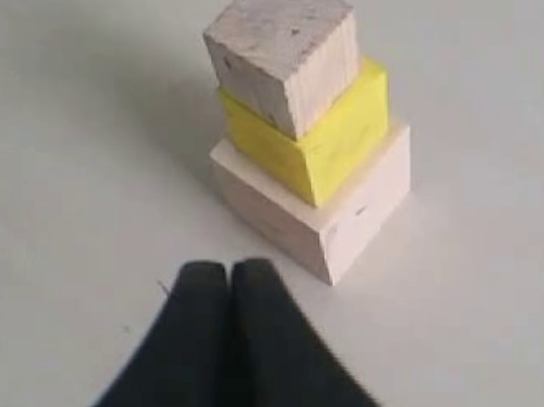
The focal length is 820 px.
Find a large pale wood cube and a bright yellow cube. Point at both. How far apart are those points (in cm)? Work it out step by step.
Large pale wood cube: at (326, 238), depth ≈ 43.9 cm
Bright yellow cube: at (315, 163), depth ≈ 40.0 cm
Gap across the image ≈ 4.5 cm
Depth gap = 43.9 − 40.0 = 3.9 cm
Distance = √(gap across the image² + depth gap²) = √(4.5² + 3.9²) = 6.0 cm
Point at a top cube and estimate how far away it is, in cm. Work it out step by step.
Position in the image: (281, 44)
Edges: (234, 0), (338, 93)
Span in pixels = √((338 − 234)² + (93 − 0)²) = 140 px
Actual span ≈ 6.6 cm
Distance = focal length × actual span / span in pixels = 820 × 6.6 / 140 = 38.7 cm
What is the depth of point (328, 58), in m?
0.366
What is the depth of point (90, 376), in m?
0.497
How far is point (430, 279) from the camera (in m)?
0.483
